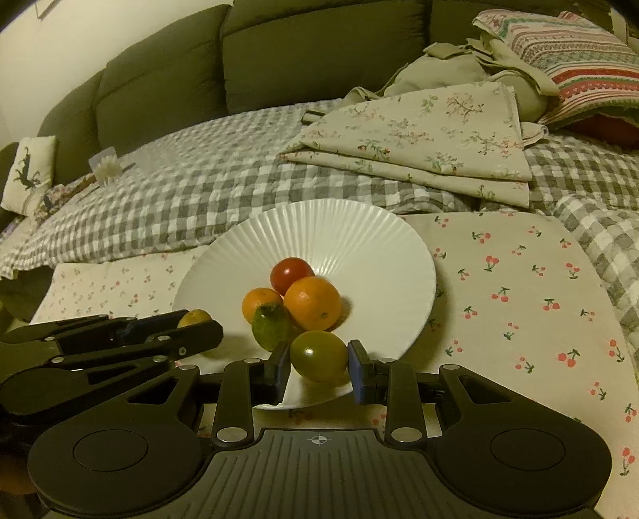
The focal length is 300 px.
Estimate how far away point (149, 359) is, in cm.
12.0
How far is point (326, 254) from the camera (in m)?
0.276
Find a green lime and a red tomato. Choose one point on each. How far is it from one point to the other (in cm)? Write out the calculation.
Green lime: at (318, 353), depth ≈ 13.1 cm
Red tomato: at (291, 269), depth ≈ 23.9 cm
Gap in the image plane ≈ 4.6 cm
Depth gap = 23.9 − 13.1 = 10.8 cm
Distance = √(gap in the image plane² + depth gap²) = √(4.6² + 10.8²) = 11.7 cm
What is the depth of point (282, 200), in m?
0.324
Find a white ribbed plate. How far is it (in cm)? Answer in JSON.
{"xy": [380, 265], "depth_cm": 24.1}
